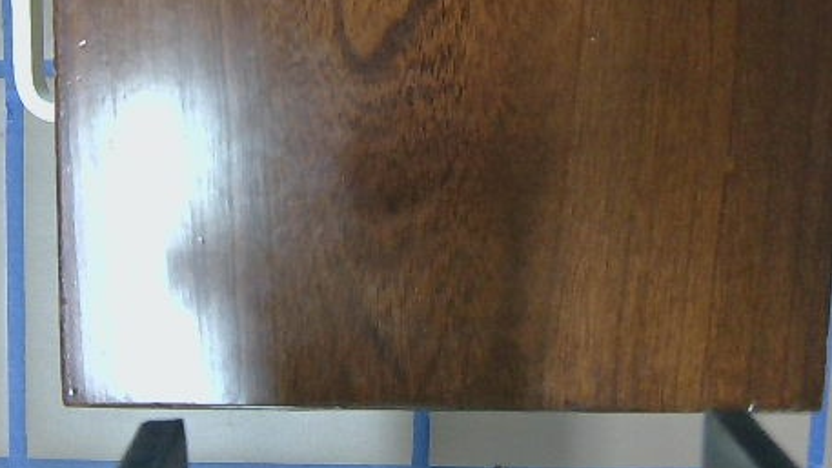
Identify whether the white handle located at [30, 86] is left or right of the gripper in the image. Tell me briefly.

To center on the white handle located at [30, 86], the arm must translate left.

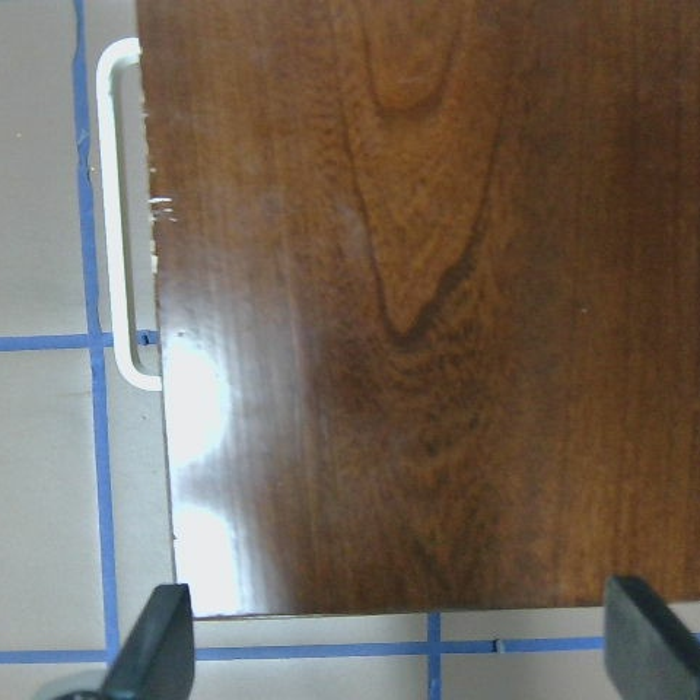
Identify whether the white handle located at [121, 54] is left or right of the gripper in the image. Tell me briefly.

To center on the white handle located at [121, 54], the arm must translate left.

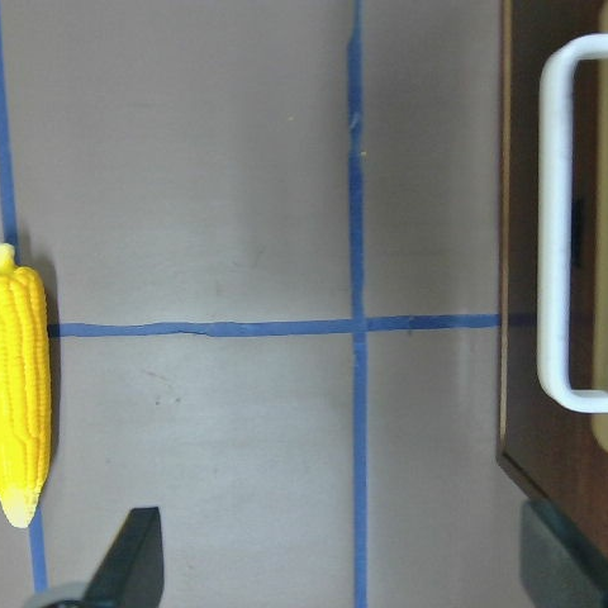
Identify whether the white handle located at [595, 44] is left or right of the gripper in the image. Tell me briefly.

To center on the white handle located at [595, 44], the arm must translate right.

